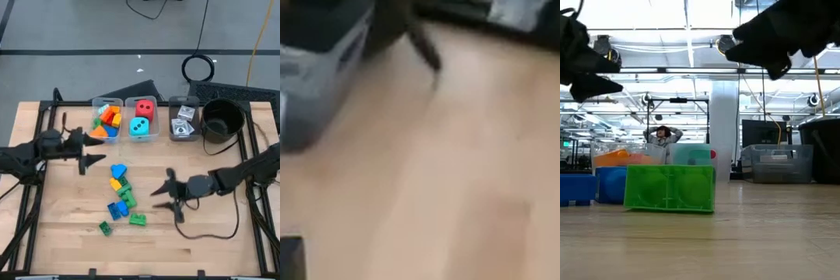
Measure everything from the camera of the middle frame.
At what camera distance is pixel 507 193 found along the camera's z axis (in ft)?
1.437

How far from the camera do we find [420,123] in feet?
1.622

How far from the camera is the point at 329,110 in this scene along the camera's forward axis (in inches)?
17.87

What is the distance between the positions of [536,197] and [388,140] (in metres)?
0.120

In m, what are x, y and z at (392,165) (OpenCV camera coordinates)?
(-0.021, 0.019, 0.440)

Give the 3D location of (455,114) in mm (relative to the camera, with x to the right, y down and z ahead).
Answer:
(30, -22, 520)

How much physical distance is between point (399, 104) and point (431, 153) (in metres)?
0.069

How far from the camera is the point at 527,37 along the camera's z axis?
2.187 ft

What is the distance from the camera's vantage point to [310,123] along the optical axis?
0.426 metres

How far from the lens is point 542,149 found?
1.628 feet

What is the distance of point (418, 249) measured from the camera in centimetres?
37.3

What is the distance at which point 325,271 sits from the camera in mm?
344

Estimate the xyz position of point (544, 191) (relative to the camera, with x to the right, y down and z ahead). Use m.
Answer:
(0.092, 0.039, 0.449)

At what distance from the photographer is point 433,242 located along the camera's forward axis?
0.382 m
